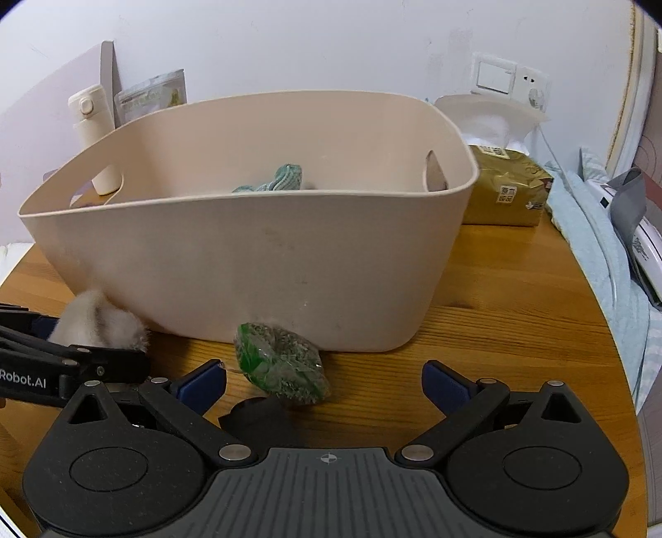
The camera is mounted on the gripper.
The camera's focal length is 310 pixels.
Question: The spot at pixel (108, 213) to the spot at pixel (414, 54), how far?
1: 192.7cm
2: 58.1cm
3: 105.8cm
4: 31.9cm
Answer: 2: 58.1cm

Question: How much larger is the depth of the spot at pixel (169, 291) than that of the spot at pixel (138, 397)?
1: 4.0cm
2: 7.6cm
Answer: 2: 7.6cm

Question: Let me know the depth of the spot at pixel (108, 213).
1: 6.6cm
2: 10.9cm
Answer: 2: 10.9cm

